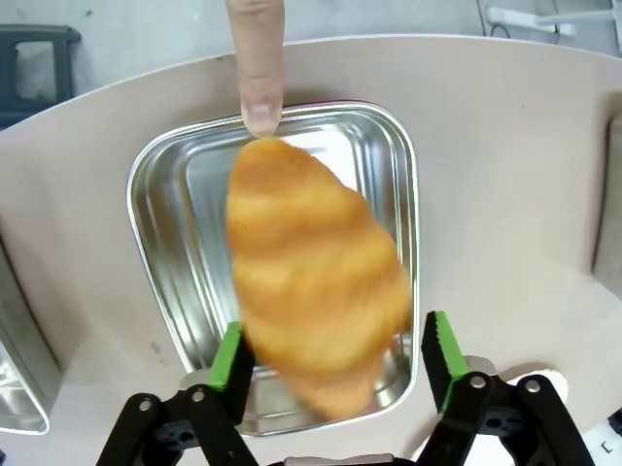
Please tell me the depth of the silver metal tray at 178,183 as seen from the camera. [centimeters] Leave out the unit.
17.8
